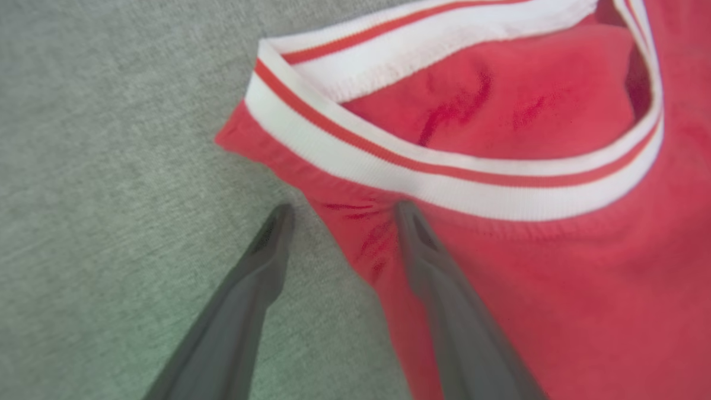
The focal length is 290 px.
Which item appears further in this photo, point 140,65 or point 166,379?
point 140,65

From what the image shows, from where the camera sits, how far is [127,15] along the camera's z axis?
7.9cm

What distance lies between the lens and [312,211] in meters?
0.09

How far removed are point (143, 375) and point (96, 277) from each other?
0.03m

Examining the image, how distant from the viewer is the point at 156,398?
51mm

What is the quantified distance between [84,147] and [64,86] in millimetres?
18

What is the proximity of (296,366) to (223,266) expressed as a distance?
0.04m

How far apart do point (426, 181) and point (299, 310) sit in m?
0.06

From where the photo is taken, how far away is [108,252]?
8.2cm

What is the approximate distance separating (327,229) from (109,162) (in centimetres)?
6.6

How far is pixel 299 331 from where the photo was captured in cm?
9.3

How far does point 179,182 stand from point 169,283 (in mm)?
30

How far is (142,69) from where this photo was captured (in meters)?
0.08

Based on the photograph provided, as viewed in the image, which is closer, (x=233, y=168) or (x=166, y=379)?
(x=166, y=379)

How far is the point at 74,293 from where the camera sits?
0.08 metres

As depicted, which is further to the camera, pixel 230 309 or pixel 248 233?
pixel 248 233

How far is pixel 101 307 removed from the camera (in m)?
0.08

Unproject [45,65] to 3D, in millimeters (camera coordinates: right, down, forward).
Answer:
(-88, -38, 77)

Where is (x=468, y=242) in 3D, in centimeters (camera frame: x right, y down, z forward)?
(3.9, 1.4, 9.9)

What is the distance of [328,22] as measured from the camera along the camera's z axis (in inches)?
3.45

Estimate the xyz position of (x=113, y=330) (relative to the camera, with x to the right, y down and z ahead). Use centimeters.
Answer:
(-7.1, 3.9, 8.4)
